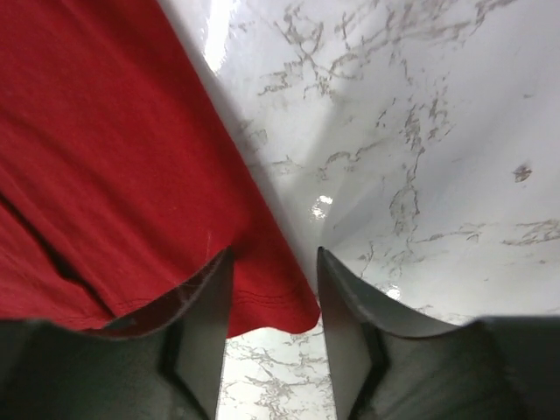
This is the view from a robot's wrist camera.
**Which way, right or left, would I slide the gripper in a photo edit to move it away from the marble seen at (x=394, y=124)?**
left

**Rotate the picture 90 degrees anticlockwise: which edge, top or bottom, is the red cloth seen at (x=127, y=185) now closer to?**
bottom

